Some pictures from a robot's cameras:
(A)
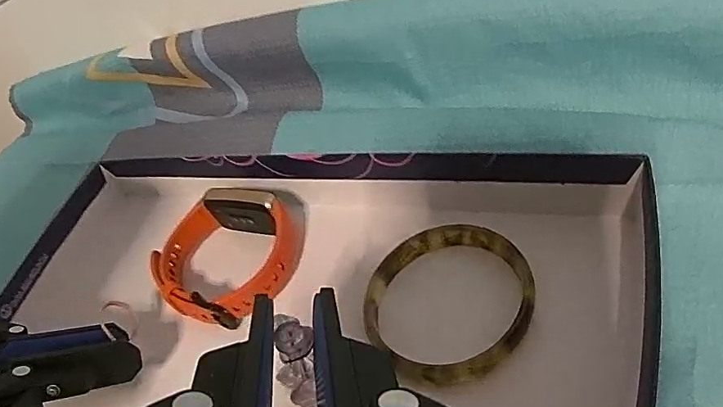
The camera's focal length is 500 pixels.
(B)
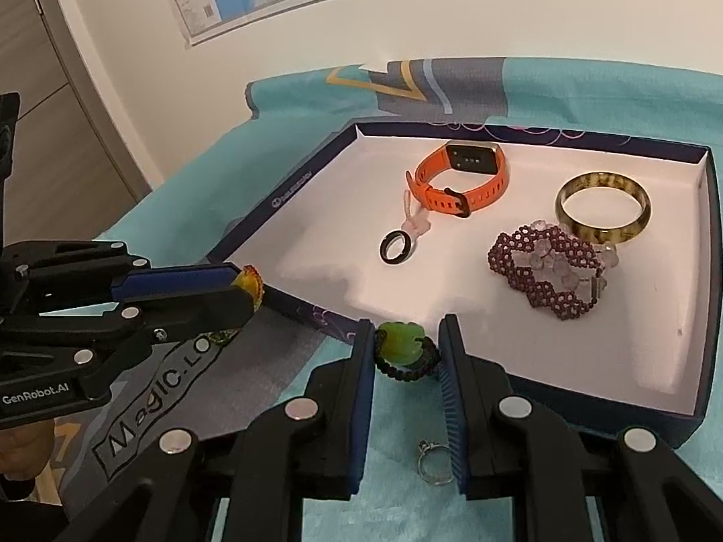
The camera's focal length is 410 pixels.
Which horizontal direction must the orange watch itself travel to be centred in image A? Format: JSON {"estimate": "right"}
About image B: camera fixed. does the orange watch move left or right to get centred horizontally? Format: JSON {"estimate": "left"}
